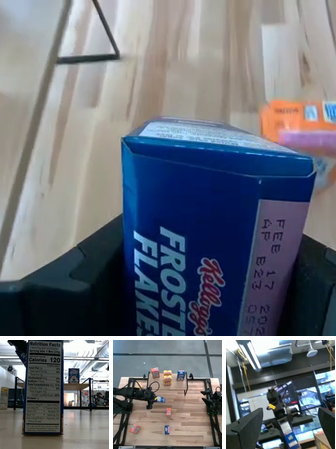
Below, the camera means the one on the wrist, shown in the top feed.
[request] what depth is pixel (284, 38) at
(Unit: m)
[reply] 0.415 m
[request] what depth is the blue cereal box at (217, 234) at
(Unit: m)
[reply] 0.065 m
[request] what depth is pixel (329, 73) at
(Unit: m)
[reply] 0.382 m
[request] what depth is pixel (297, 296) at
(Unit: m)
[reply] 0.070 m
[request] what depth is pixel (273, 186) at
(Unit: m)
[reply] 0.063 m
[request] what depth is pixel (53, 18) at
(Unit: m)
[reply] 0.287 m
